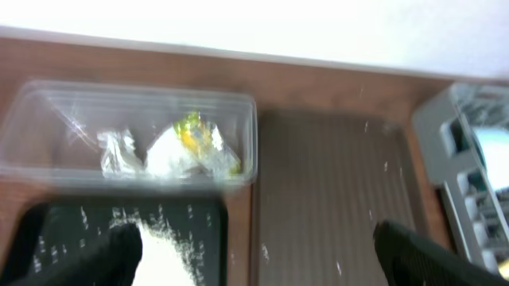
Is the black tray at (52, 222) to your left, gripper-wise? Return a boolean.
True
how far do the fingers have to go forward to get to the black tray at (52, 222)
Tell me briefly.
About 206 mm, forward only.
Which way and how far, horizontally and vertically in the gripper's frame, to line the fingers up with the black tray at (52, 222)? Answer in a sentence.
The gripper should go 292 mm to the left and 191 mm down.
